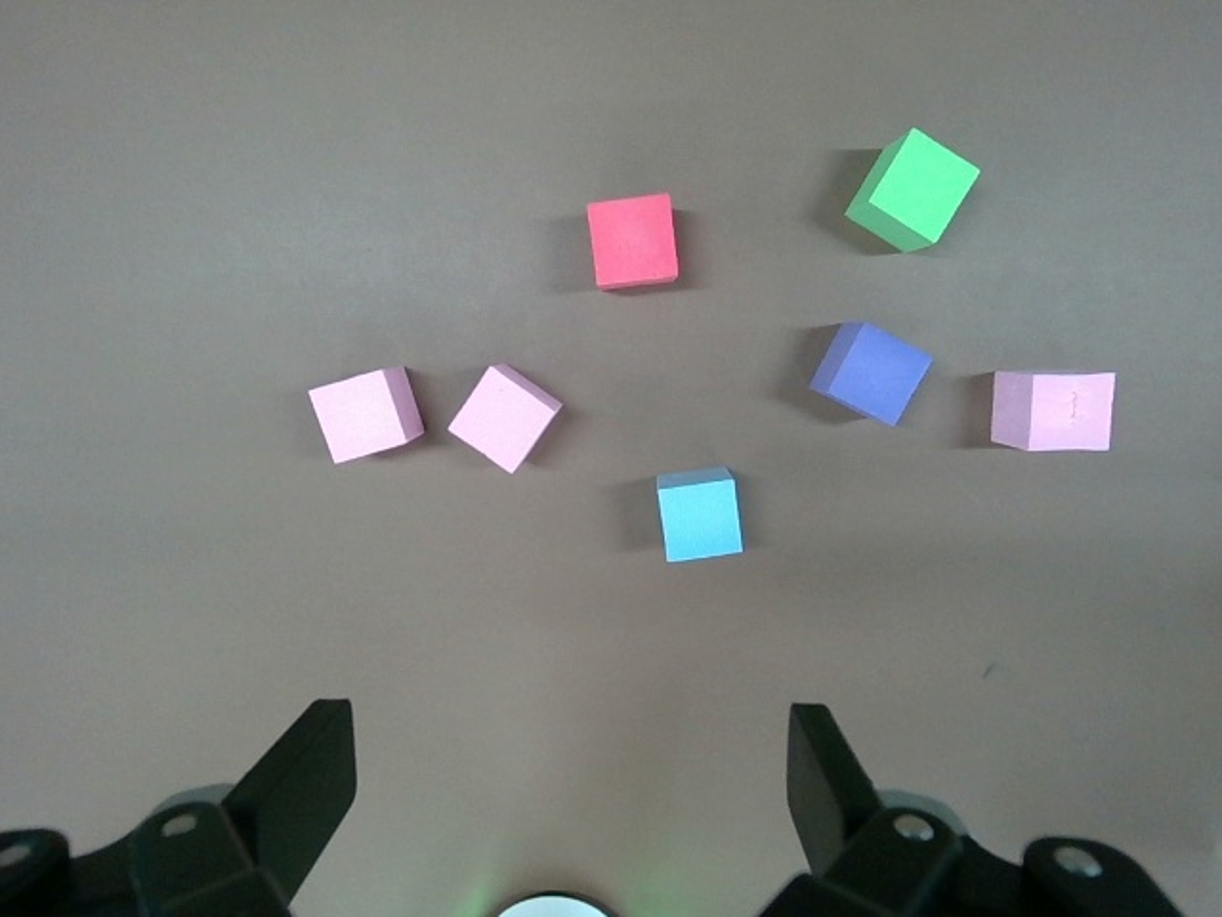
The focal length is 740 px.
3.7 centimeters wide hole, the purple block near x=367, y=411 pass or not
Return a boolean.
false
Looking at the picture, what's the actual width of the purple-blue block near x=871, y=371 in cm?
7.3
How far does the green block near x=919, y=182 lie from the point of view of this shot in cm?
53.6
